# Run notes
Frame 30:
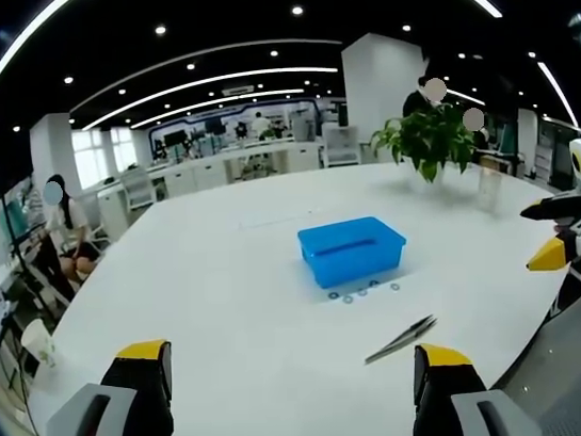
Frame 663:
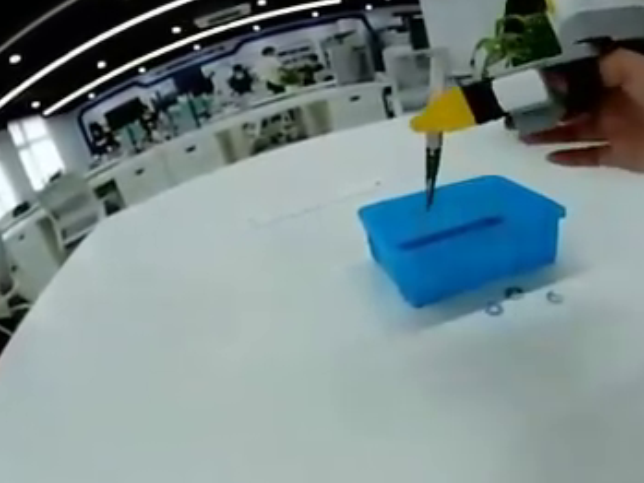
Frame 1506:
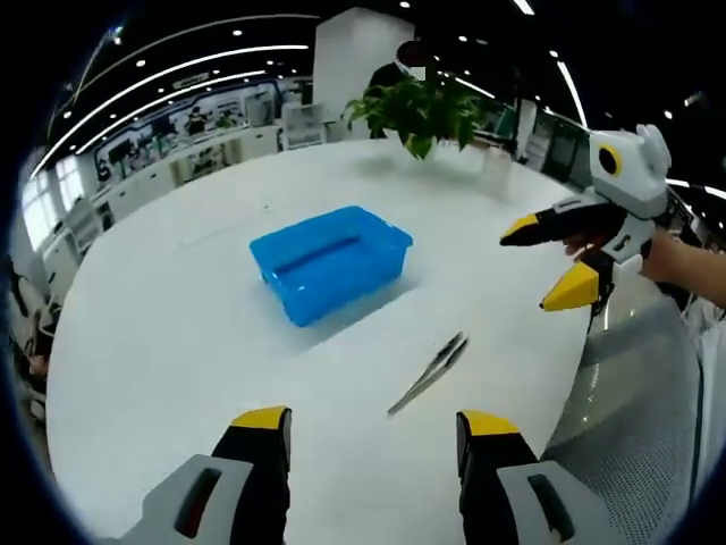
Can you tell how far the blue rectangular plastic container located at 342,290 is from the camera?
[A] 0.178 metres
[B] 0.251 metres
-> [B]
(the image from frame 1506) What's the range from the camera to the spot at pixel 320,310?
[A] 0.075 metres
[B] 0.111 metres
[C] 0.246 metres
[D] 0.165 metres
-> [C]
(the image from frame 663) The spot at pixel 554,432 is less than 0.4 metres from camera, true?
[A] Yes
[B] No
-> [A]
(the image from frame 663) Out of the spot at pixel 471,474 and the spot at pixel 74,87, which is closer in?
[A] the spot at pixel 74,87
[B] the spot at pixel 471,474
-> [B]
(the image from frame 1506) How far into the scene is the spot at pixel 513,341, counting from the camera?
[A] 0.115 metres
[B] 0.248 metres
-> [B]
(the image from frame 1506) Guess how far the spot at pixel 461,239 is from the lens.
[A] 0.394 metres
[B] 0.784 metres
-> [A]
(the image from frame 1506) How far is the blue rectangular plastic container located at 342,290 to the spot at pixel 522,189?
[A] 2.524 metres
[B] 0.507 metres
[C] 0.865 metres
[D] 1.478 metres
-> [C]
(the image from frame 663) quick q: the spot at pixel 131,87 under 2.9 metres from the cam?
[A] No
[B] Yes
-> [A]
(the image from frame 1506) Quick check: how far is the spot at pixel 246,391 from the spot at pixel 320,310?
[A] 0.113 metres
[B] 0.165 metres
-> [A]
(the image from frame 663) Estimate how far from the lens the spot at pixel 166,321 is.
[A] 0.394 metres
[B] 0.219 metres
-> [A]
